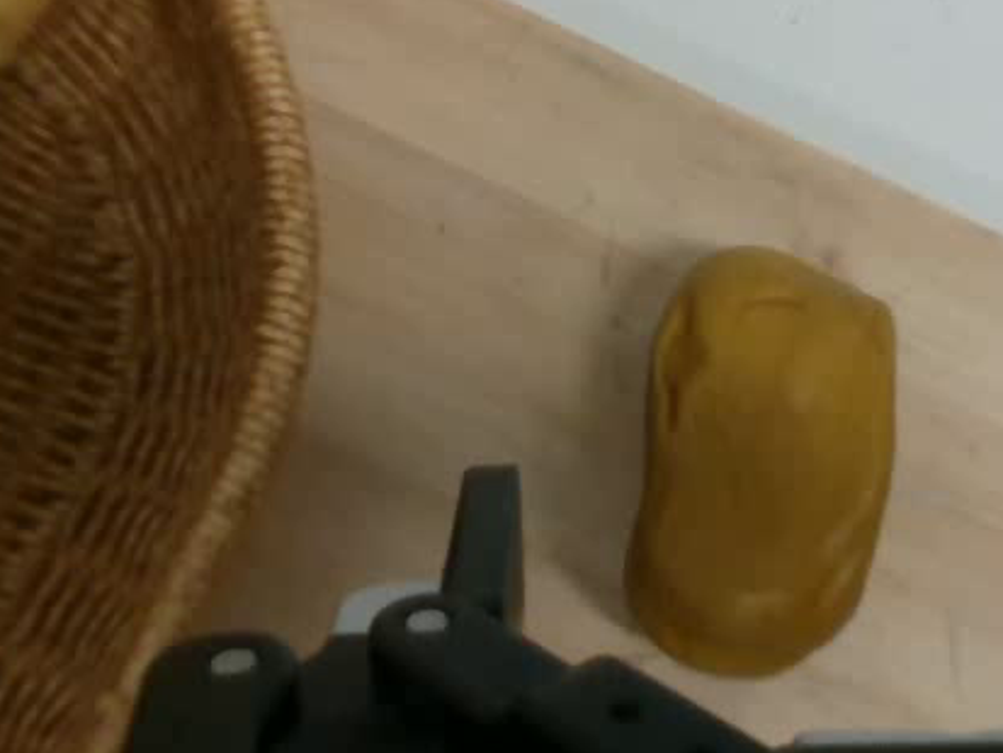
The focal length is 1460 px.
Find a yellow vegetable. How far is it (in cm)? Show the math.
Location: (775, 360)
Edge pixels: (740, 675), (791, 257)
Size in pixels = sqrt((791 - 740)^2 + (675 - 257)^2) = 421 px
Physical size ≈ 9.0 cm
Distance = focal length * physical size / size in pixels = 1460 * 9.0 / 421 = 31.2 cm
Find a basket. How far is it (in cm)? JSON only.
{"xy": [61, 360], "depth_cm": 32.8}
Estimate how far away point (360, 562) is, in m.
0.333
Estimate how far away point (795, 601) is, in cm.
29.5
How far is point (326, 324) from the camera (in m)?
0.345
